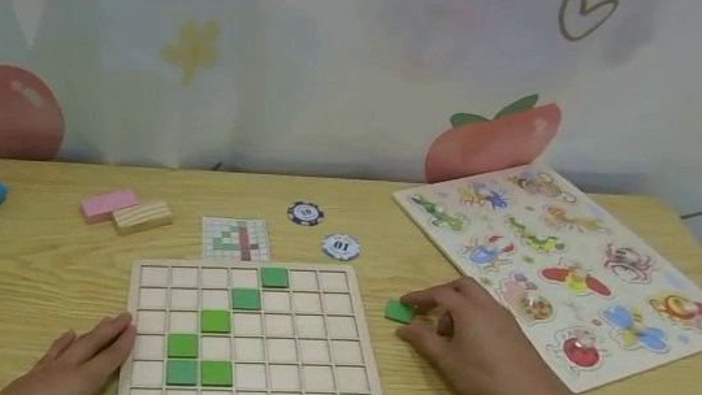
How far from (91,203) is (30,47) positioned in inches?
7.36

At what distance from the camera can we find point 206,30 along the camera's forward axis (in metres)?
0.590

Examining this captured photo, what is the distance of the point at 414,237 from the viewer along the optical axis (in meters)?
0.685

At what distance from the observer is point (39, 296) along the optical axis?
20.15 inches

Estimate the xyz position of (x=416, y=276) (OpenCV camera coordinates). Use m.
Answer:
(0.065, 0.090, 0.646)

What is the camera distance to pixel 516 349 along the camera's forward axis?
1.662ft

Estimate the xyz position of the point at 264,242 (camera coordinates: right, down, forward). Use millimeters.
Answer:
(-88, 51, 627)

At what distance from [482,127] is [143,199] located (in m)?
0.393

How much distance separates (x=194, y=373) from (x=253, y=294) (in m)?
0.111

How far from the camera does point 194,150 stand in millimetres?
696

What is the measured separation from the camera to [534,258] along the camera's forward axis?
69.8 cm

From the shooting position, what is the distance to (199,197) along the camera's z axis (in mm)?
659

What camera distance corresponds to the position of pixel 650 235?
2.536ft

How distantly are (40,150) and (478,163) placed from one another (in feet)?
1.741

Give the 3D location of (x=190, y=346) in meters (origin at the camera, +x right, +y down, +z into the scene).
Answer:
(-0.137, 0.144, 0.503)

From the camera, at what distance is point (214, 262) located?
23.29 inches

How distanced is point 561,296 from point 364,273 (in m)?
0.193

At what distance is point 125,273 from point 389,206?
1.022 feet
